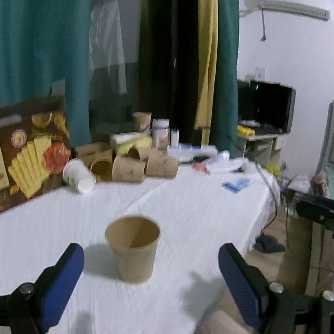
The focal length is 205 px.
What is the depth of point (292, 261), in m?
1.149
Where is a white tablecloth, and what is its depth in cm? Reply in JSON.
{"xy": [27, 250], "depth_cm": 33.3}
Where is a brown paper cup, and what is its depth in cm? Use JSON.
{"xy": [133, 251], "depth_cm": 24.1}
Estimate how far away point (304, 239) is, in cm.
133.4
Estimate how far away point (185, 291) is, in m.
0.278
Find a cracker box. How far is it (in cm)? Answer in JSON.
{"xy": [10, 159], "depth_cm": 41.7}
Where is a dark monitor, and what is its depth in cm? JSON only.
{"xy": [265, 106], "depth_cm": 162.5}
